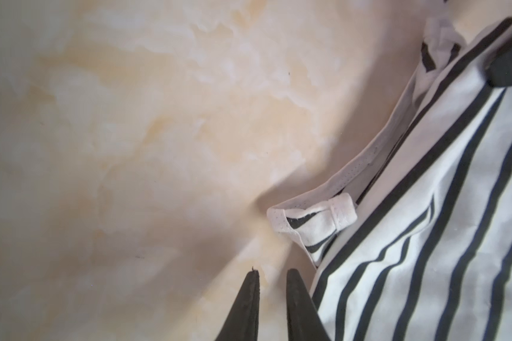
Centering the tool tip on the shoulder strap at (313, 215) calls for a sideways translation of 25 millimetres right.
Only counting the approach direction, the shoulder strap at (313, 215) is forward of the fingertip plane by 26 millimetres.
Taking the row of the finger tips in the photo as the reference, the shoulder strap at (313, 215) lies above it.
